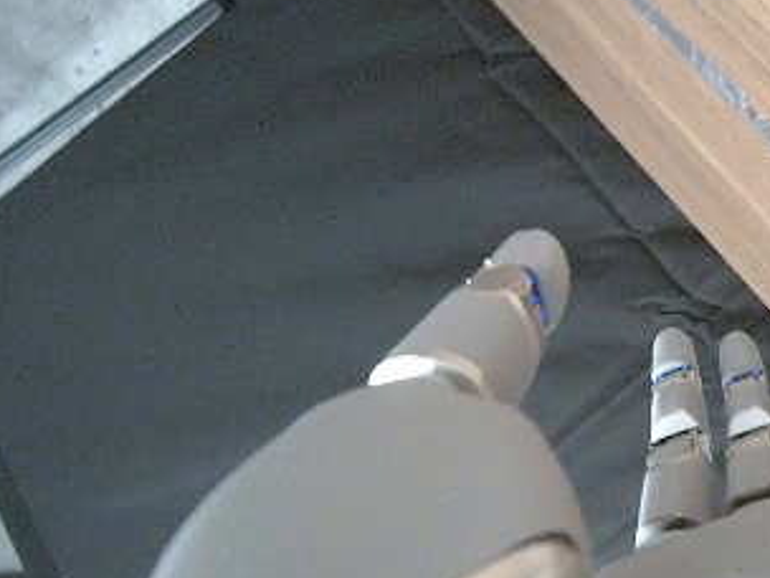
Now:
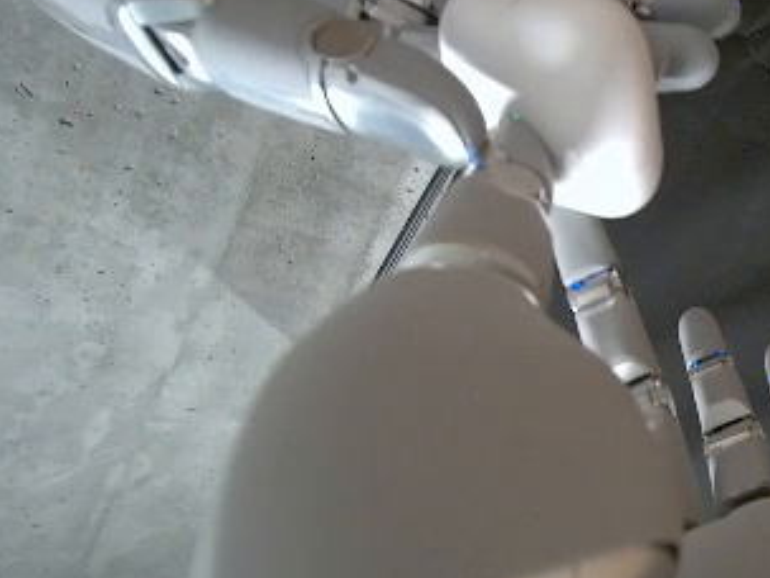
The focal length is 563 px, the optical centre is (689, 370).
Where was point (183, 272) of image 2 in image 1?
out of view
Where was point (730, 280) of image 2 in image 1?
[430, 255]
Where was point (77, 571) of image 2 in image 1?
out of view
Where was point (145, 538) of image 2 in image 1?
out of view
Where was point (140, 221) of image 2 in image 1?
out of view
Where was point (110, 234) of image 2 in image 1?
out of view
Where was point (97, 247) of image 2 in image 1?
out of view
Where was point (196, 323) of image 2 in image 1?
out of view
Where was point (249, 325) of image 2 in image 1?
out of view
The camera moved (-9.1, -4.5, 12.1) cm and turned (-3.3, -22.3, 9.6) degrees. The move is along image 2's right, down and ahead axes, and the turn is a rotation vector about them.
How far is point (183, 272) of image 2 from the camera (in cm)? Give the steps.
In image 1: out of view, so can't triangulate
Estimated depth ≈ 80.5 cm
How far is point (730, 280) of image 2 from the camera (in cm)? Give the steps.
In image 1: (430, 255)
Lens distortion: small, but non-square pixels can throw off triangulation
Estimated depth ≈ 57.2 cm
